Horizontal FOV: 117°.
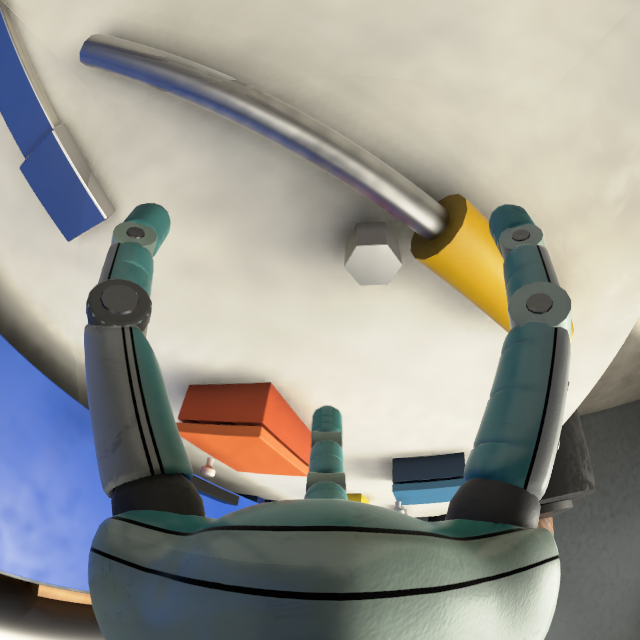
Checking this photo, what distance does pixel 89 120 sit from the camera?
0.13 metres

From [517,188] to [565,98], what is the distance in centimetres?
6.5

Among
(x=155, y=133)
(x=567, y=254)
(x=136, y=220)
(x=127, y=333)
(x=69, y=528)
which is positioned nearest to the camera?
(x=127, y=333)

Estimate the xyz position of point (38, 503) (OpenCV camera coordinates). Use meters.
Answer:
(-0.365, 0.238, 0.236)

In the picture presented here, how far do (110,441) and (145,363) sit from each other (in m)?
0.02

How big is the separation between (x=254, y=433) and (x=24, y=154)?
1.076 ft

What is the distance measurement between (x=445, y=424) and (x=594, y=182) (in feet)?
1.14

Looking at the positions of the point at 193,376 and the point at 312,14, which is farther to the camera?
the point at 193,376

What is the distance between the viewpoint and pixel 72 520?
0.28 meters

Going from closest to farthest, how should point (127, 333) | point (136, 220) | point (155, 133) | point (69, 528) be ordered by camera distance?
1. point (127, 333)
2. point (136, 220)
3. point (155, 133)
4. point (69, 528)

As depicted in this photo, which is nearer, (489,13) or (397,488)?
(489,13)

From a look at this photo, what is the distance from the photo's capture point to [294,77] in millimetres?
121

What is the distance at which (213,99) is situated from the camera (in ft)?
0.36

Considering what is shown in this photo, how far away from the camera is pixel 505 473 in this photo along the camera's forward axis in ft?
0.14

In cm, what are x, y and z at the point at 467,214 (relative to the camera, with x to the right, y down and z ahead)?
(7.2, -5.1, 13.5)

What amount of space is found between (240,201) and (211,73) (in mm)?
83

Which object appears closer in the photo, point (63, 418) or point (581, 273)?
point (581, 273)

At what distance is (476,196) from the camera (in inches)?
6.22

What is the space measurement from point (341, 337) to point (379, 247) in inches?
4.58

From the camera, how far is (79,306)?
0.28m

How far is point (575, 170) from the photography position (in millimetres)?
129

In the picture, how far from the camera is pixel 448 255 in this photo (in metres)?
0.14

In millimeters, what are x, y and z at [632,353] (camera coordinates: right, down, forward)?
(2237, 240, 1430)
